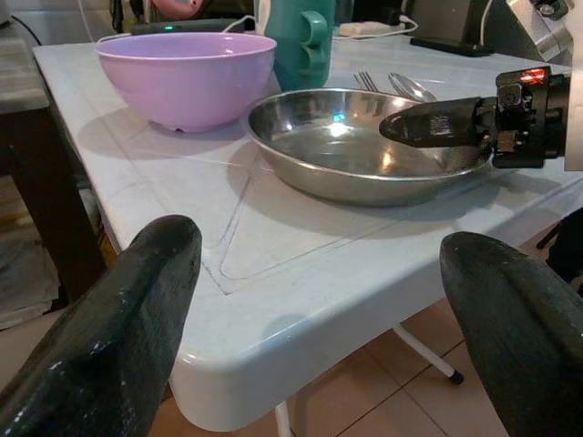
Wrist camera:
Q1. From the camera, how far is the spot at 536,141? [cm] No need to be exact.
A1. The camera is separated from the spot at 536,141 by 21 cm.

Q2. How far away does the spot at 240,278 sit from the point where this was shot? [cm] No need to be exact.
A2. The distance between the lens and the spot at 240,278 is 17 cm.

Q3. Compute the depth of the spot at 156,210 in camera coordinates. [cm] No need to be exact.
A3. The distance between the lens and the spot at 156,210 is 22 cm.

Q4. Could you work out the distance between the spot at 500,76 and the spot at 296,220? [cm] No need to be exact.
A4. Measured in 3D, the distance from the spot at 500,76 to the spot at 296,220 is 14 cm.

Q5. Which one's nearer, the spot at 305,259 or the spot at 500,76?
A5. Of the two, the spot at 305,259 and the spot at 500,76, the one nearest the camera is the spot at 305,259.

